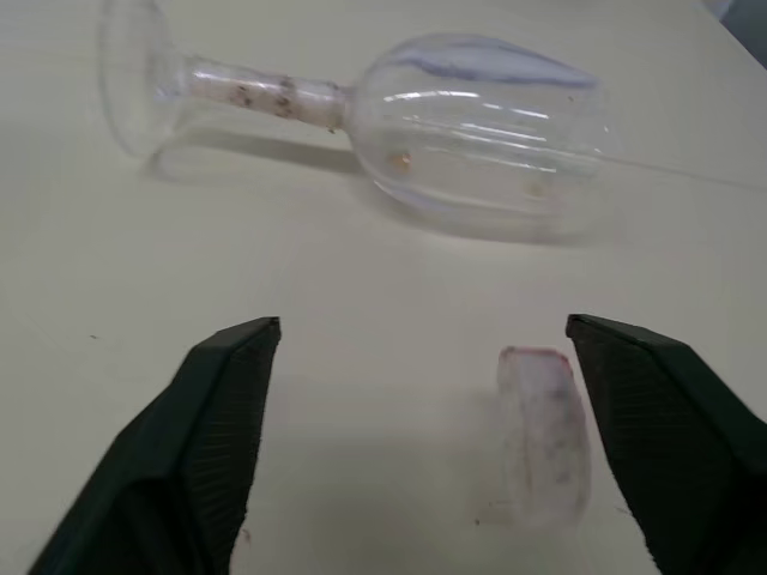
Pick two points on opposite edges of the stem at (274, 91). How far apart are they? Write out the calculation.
Physical size ≈ 7.4 cm
Opposite edges: (187, 70), (344, 109)
Apparent size = √((344 - 187)² + (109 - 70)²) = 162 px
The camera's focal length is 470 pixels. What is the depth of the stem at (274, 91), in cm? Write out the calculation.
Depth = focal length · physical size / apparent size = 470 · 7.4 / 162 = 21.5 cm
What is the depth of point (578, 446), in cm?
10.1
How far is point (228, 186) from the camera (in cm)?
21.1
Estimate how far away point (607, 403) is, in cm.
8.6
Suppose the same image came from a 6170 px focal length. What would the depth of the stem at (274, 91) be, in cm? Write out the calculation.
Depth = focal length · physical size / apparent size = 6170 · 7.4 / 162 = 281.8 cm
